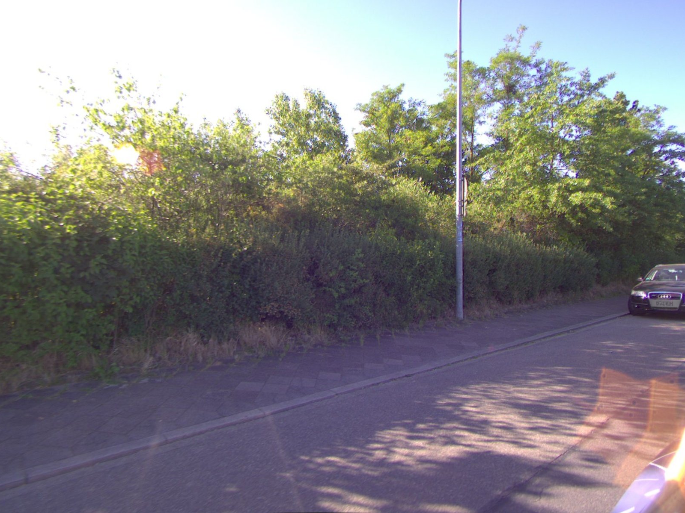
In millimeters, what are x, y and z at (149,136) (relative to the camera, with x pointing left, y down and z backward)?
(2282, -1370, -4909)

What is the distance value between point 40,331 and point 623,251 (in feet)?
72.4

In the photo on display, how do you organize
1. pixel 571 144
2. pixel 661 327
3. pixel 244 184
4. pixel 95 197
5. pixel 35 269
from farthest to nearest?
pixel 571 144 > pixel 661 327 > pixel 244 184 > pixel 95 197 > pixel 35 269

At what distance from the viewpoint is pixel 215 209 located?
25.1ft

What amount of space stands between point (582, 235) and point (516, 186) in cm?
311

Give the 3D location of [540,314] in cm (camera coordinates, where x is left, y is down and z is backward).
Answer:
(-514, 146, -1137)

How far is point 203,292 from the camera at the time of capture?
241 inches

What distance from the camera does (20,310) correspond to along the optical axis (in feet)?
15.0

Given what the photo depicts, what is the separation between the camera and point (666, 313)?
488 inches

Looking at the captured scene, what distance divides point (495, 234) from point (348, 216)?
7.16m

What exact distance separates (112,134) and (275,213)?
3.81 m

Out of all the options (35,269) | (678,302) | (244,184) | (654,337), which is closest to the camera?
(35,269)

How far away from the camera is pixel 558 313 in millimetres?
11574

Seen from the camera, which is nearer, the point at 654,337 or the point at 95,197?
the point at 95,197

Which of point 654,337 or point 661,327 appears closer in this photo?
point 654,337

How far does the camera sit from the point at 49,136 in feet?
21.4

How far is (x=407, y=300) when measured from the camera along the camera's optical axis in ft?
29.9

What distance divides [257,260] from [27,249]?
9.75 ft

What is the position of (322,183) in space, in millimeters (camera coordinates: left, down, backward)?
(432, -1515, -9158)

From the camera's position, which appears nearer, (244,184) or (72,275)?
(72,275)

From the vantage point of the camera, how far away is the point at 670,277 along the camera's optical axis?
1256 centimetres

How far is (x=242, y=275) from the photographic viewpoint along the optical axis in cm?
653

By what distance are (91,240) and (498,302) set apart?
10.1 m
